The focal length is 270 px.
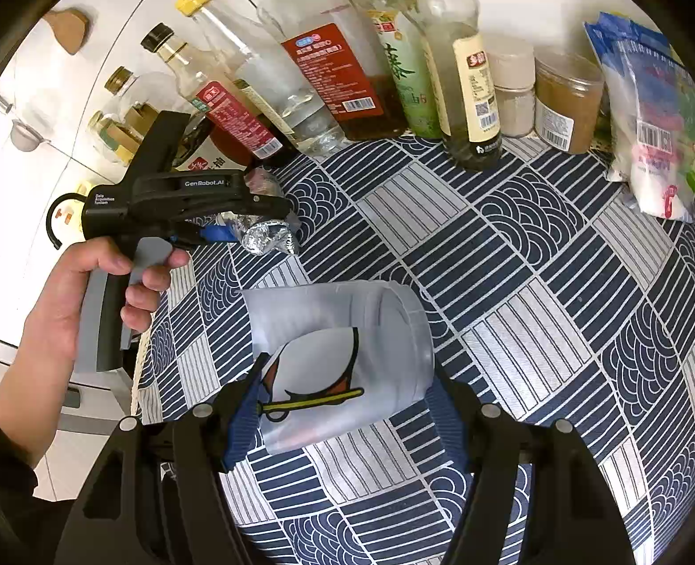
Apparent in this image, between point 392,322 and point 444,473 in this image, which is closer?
point 392,322

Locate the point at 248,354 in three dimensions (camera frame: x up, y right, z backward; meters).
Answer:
(-0.070, -0.096, -0.247)

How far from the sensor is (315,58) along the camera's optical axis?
0.175 meters

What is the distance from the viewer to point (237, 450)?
2.55 inches

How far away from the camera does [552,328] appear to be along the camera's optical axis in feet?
0.475

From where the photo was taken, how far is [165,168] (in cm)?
15.8

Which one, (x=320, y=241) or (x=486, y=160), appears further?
(x=320, y=241)

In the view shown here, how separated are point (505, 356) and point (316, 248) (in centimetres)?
18.4

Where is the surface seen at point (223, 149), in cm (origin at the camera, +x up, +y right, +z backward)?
(17.1, -15.7, -29.3)

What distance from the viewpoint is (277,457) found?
19.7cm

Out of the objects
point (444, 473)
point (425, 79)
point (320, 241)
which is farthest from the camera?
point (320, 241)

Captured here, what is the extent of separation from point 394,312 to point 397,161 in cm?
19.7

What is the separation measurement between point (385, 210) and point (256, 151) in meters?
0.182

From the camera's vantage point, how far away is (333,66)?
0.181m

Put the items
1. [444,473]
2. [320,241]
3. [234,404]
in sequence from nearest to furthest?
[234,404] < [444,473] < [320,241]

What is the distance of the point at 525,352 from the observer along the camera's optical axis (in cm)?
14.9

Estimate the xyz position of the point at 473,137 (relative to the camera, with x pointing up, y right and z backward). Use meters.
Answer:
(0.110, 0.095, -0.169)

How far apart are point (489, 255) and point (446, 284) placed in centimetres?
4.0

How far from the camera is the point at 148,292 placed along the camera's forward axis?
0.162m

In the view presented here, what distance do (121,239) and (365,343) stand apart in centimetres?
18.4

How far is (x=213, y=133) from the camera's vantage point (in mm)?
272

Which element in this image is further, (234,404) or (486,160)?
(486,160)

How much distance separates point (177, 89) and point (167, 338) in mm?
328
